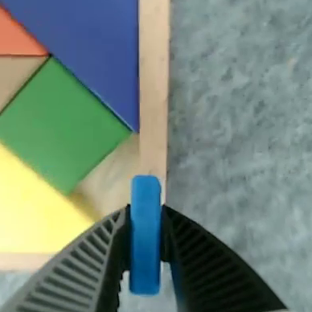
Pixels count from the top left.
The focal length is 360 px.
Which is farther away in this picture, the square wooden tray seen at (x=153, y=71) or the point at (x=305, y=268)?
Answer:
The point at (x=305, y=268).
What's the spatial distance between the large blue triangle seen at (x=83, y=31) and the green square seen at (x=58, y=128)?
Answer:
Approx. 3.3 cm.
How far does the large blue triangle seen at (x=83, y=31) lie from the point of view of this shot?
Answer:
Approx. 11.4 cm.
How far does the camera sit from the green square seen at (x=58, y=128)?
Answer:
Approx. 12.6 cm.
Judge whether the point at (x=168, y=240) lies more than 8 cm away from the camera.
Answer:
Yep.
